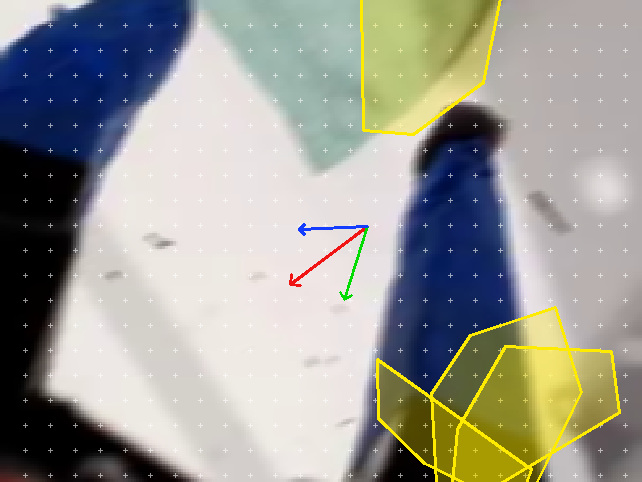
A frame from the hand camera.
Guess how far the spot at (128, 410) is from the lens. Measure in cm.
40.1
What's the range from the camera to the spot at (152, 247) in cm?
35.9
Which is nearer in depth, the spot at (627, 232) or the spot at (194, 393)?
spot at (627, 232)
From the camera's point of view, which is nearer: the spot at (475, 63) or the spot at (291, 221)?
spot at (475, 63)
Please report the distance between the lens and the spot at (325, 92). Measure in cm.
29.8
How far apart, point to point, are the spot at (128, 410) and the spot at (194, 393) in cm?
3.8
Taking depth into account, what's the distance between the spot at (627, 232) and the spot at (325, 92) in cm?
10.5
